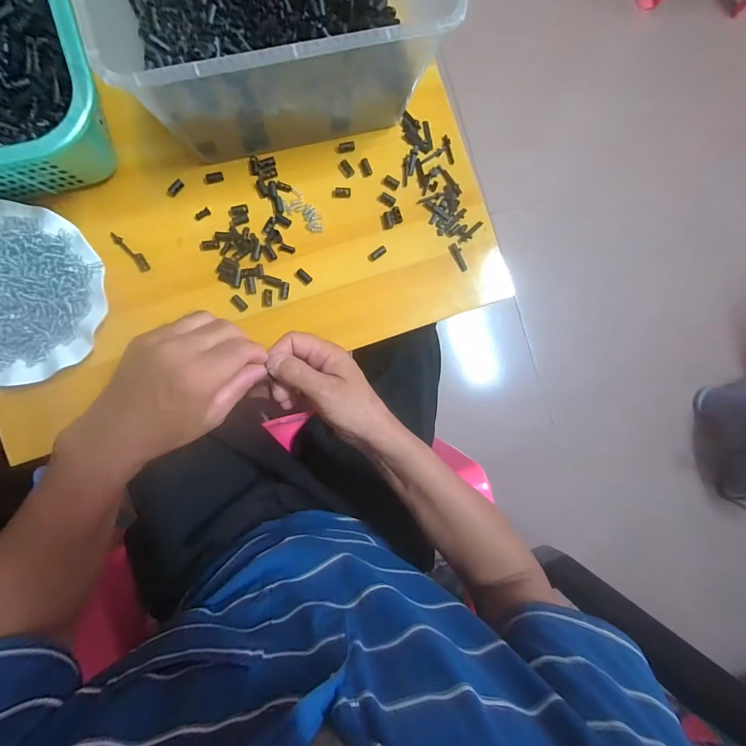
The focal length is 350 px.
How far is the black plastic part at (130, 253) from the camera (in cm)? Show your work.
Endpoints: (112, 232), (148, 271)
True size ≈ 6.0 cm
Apparent size = sqrt((148 - 112)^2 + (271 - 232)^2) = 53 px
Distance from the camera = focal length * true size / apparent size = 350 * 6.0 / 53 = 39.6 cm
